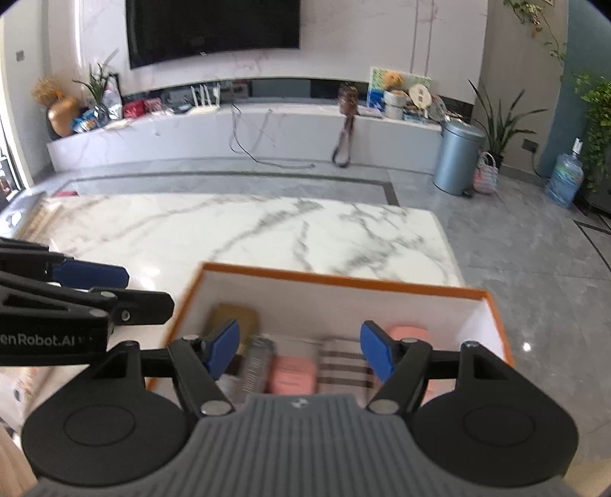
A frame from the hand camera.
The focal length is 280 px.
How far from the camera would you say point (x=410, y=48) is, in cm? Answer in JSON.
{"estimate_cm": 131.4}
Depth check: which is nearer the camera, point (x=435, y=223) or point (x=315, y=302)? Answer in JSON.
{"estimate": "point (x=315, y=302)"}
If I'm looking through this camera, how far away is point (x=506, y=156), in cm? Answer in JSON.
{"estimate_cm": 167.7}
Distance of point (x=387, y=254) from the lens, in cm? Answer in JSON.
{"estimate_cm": 45.6}
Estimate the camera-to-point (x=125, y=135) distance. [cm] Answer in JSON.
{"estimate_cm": 161.7}
